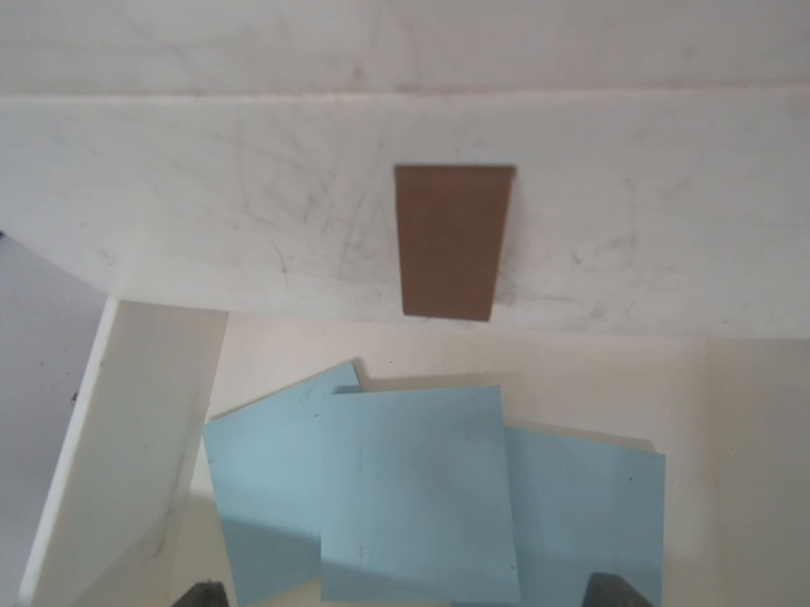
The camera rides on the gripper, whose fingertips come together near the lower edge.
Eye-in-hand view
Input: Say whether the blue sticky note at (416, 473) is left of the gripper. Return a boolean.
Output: False
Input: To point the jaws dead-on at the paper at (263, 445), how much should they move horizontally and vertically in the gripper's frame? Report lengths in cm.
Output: Left 5.7 cm, down 3.8 cm
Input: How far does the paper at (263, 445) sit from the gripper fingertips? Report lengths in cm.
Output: ~11.9 cm
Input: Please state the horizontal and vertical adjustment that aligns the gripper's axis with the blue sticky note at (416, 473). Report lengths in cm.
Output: Right 1.4 cm, down 3.1 cm
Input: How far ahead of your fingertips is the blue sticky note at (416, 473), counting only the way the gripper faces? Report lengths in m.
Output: ~0.072 m
